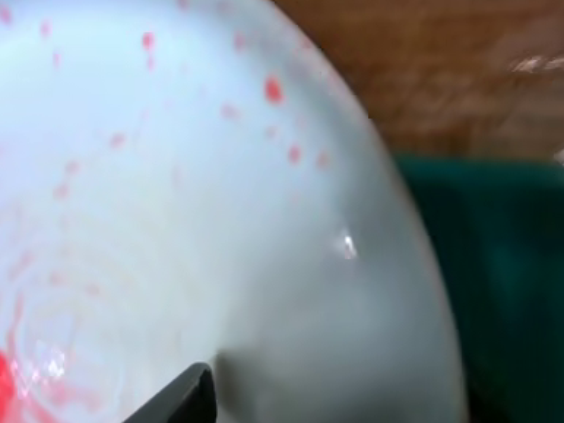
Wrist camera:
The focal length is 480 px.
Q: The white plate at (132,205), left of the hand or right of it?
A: left
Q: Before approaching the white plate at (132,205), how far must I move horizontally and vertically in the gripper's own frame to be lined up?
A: left by 42 millimeters, up by 29 millimeters
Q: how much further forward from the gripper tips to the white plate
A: approx. 27 millimeters
